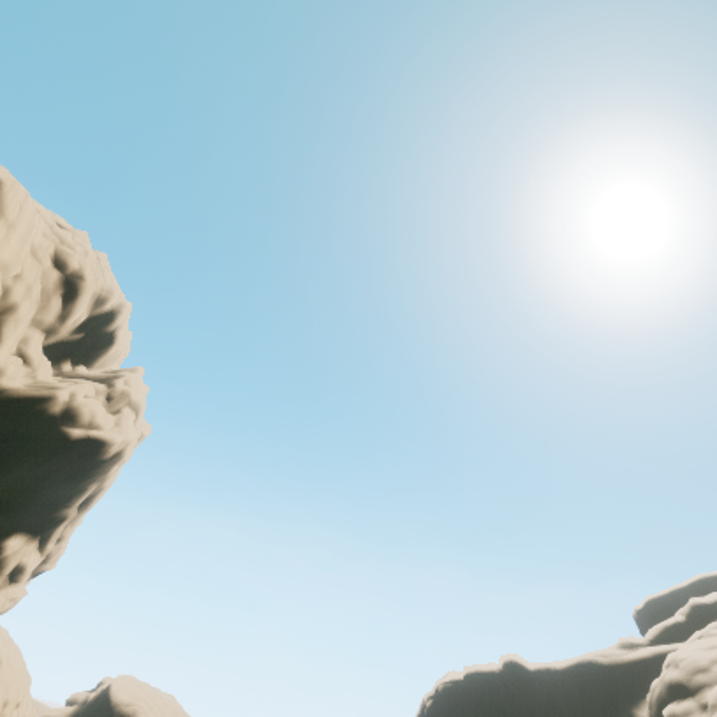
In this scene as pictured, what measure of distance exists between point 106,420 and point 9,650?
1027 inches

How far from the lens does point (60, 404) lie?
30.0m

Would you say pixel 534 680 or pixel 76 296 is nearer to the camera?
pixel 76 296

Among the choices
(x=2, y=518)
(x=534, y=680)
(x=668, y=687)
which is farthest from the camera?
(x=534, y=680)

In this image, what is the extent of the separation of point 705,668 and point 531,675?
15.3 metres

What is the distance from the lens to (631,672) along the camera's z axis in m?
42.3

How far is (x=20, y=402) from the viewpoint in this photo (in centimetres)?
2799

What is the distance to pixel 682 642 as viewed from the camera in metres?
45.2

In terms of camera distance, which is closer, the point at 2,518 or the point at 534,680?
the point at 2,518

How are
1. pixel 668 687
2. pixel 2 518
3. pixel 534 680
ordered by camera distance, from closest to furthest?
pixel 2 518
pixel 668 687
pixel 534 680

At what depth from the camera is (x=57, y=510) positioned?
112 ft

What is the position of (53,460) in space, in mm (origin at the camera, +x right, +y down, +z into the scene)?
(-17996, 6116, 30716)

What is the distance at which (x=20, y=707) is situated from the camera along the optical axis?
39095 mm

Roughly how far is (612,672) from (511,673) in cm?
886

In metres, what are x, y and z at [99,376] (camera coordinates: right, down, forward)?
(-17.49, 1.37, 36.11)

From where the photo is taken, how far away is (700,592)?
56143 millimetres

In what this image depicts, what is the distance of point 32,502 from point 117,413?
298 inches

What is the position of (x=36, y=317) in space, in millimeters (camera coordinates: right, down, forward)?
(-18213, -2112, 30277)

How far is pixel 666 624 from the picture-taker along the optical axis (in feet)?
152

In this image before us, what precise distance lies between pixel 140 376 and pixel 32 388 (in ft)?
31.5

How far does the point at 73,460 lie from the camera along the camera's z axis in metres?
31.7

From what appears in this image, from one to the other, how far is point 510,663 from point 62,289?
152ft
